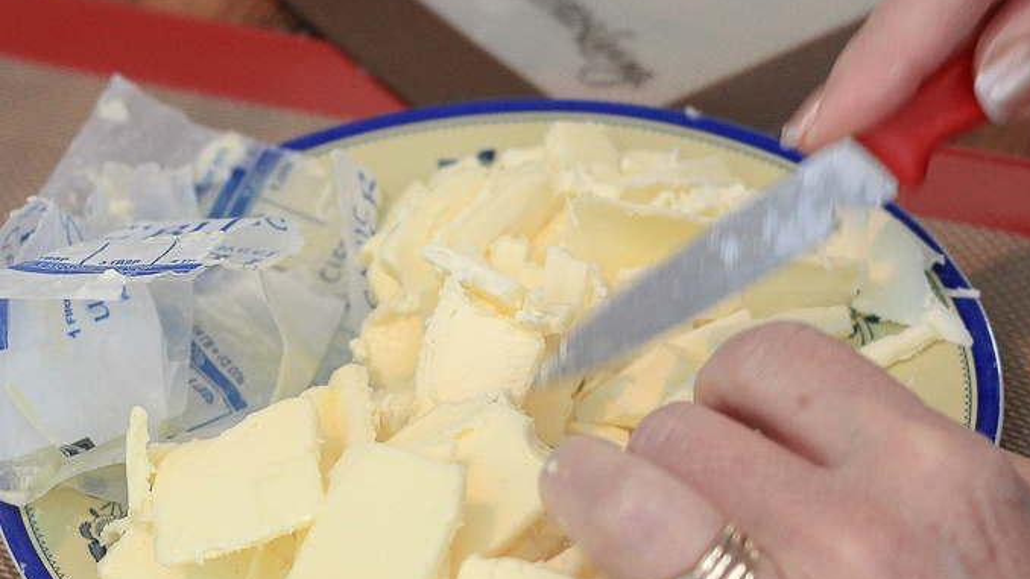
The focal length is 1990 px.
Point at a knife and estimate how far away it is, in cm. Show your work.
Pixel: (774, 224)
Edges: (537, 382), (971, 93)
Size in the image = √((971 - 537)² + (382 - 93)²) = 521 px
Actual size ≈ 10.7 cm
Depth = focal length × actual size / size in the image = 1990 × 10.7 / 521 = 40.9 cm
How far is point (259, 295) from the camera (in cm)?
47.2
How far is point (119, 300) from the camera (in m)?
0.443
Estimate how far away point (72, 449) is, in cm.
43.9
